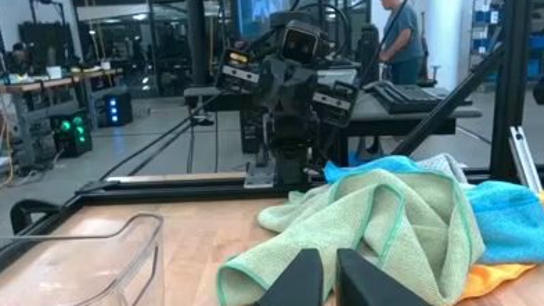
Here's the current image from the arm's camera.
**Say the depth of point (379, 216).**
Looks like 500 millimetres.

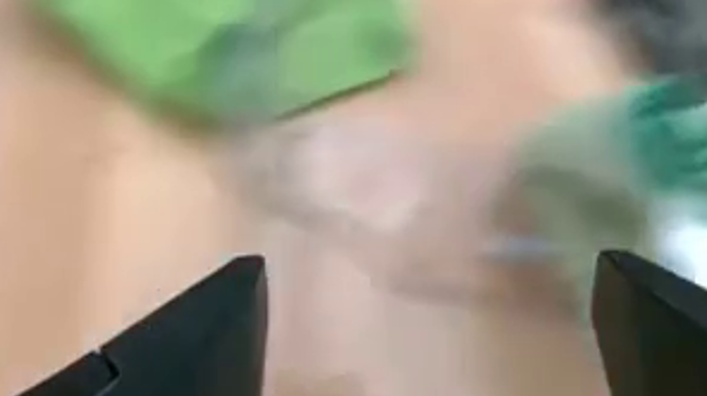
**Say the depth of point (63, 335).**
Looks like 274 millimetres.

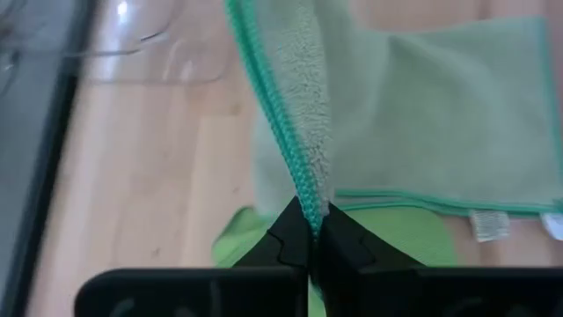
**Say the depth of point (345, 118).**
Looks like 272 millimetres.

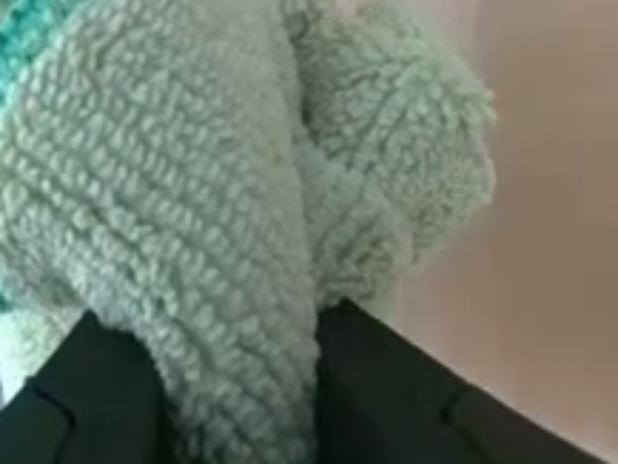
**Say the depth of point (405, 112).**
Looks like 96 millimetres.

